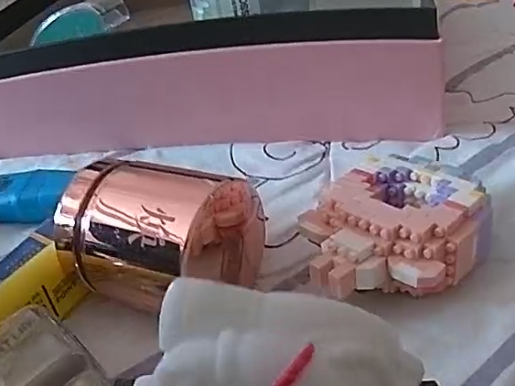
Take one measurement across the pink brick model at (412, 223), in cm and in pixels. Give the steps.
Actual span ≈ 5.7 cm
Endpoints: (301, 230), (489, 219)
Span in pixels = sqrt((489 - 301)^2 + (230 - 219)^2) = 188 px
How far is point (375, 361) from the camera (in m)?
0.10
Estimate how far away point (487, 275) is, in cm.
16.7
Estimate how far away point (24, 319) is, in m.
0.16
